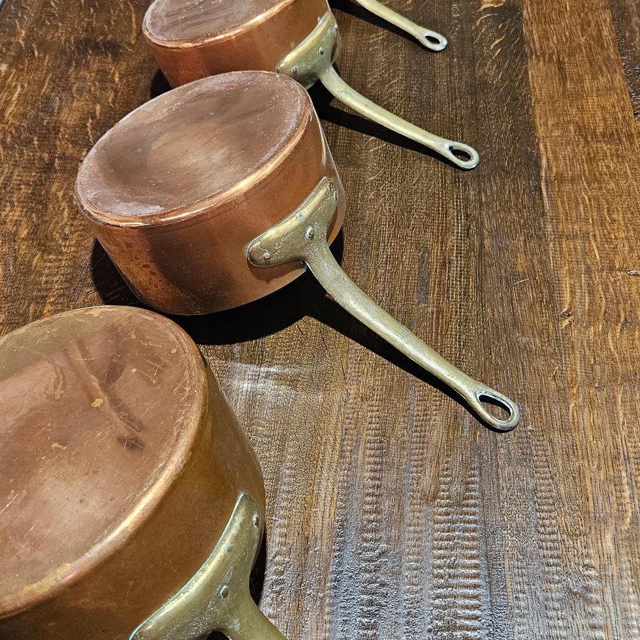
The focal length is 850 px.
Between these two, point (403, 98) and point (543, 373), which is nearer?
point (543, 373)

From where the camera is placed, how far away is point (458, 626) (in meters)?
0.62

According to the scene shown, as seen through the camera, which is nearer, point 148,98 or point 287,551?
point 287,551

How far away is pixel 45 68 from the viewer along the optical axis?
3.55 ft

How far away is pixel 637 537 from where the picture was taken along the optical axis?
2.11 ft

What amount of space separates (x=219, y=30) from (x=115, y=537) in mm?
567

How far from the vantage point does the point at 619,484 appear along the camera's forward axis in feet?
2.19

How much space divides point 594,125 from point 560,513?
1.55 feet

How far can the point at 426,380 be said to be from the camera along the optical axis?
75 centimetres

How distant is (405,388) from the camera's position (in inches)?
29.6

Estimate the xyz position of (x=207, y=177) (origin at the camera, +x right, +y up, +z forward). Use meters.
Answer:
(-0.09, 0.12, 0.70)

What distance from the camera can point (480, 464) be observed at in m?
0.70

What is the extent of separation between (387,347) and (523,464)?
16cm

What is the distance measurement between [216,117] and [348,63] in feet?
1.25

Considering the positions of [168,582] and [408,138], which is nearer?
[168,582]

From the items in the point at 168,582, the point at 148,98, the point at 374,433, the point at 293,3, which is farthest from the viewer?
the point at 148,98

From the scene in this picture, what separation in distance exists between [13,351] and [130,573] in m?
0.21

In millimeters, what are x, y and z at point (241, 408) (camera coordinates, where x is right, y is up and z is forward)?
(-69, -77, 753)

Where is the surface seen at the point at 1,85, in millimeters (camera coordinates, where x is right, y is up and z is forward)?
(-403, 296, 1060)

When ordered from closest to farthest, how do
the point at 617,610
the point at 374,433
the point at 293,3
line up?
the point at 617,610 → the point at 374,433 → the point at 293,3

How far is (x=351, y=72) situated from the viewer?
1.08 m

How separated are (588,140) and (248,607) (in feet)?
2.05

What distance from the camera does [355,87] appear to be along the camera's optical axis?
1.05 metres
